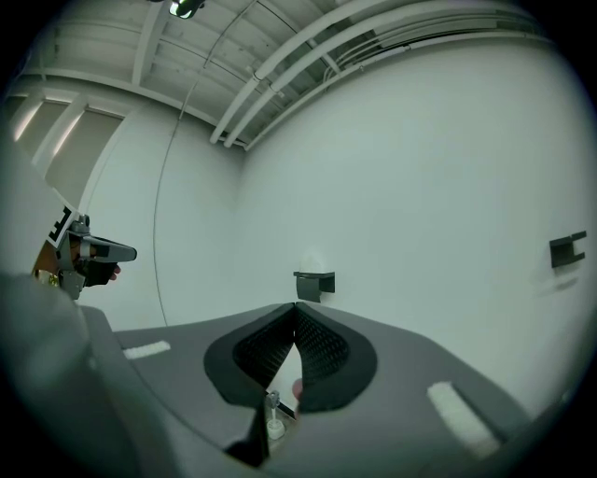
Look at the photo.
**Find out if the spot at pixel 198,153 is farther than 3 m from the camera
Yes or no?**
No.

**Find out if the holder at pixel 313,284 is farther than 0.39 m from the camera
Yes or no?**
Yes.

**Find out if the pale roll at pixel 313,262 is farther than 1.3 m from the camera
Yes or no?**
No.

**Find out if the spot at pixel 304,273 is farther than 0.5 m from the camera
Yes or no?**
Yes.

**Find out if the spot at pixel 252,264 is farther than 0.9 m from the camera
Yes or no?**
Yes.

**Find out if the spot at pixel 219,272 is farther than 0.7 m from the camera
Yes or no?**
Yes.

